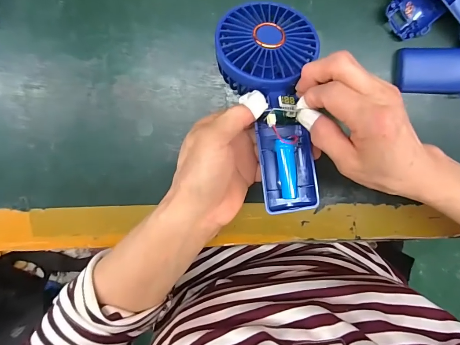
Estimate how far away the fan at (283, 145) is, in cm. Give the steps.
Edge pixels: (270, 2), (270, 214)
Actual size ≈ 17.4 cm
Size in pixels = 214 - 2 = 212 px
Focal length ≈ 330 px
Depth = focal length * actual size / size in pixels = 330 * 17.4 / 212 = 27.1 cm
